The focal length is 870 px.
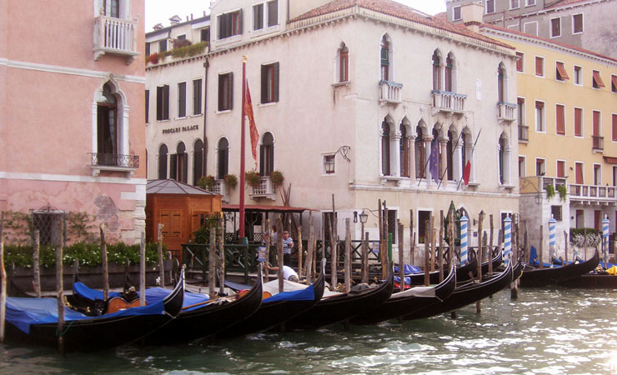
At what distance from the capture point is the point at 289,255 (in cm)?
1574

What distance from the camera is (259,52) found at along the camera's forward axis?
2017 centimetres

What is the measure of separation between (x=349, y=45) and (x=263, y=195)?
3.92m

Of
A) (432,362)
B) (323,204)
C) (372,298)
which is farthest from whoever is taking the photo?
(323,204)

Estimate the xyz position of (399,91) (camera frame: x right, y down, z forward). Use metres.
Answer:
(1.97, -2.08, 18.84)

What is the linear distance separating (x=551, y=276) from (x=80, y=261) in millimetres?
10851

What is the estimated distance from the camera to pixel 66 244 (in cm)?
1255

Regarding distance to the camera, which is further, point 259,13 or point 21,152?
point 259,13

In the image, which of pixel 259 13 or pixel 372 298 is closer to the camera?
pixel 372 298

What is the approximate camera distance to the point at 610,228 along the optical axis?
1040 inches

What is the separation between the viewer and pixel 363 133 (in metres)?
18.2

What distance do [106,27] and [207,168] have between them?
879cm

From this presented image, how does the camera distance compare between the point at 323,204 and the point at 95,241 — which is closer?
the point at 95,241

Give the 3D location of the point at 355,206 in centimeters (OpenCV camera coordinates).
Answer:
(97, 39, 1803)

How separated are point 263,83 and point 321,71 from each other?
6.16 feet

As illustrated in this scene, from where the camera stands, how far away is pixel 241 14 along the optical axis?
67.8 feet

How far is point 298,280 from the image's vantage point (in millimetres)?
12914

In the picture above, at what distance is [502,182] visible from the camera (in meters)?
22.2

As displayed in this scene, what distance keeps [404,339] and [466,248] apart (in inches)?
313

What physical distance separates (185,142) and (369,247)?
683 centimetres

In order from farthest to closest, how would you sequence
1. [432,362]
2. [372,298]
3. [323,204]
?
[323,204] → [372,298] → [432,362]

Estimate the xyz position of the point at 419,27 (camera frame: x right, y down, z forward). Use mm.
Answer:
(2486, -3584, 19484)

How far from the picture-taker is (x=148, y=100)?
23047 mm
